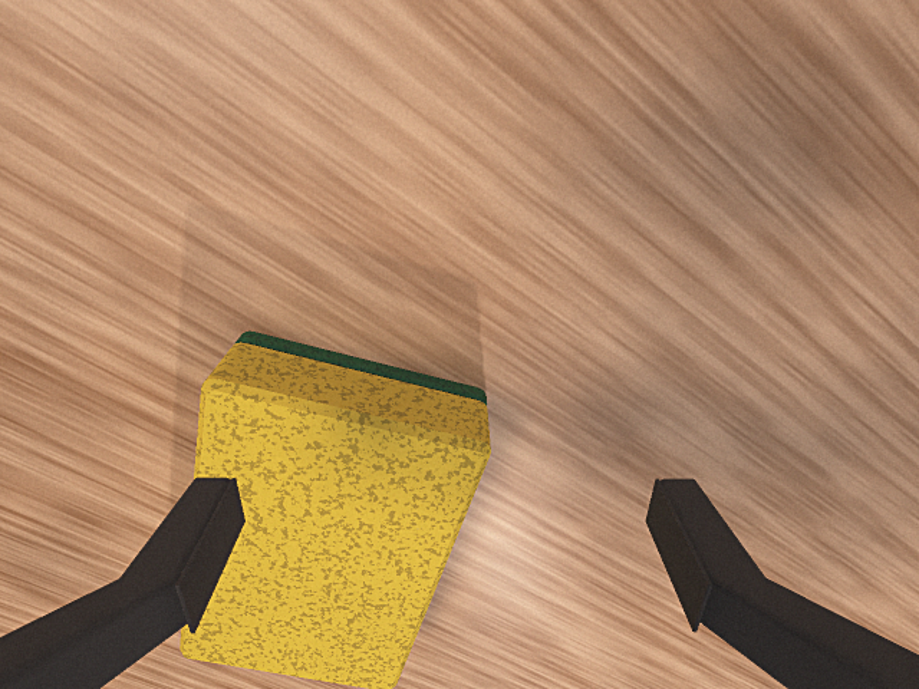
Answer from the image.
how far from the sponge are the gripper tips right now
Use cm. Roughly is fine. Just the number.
6
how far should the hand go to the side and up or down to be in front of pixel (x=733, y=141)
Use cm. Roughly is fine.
right: 7, then up: 5
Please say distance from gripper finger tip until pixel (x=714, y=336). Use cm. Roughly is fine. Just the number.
10
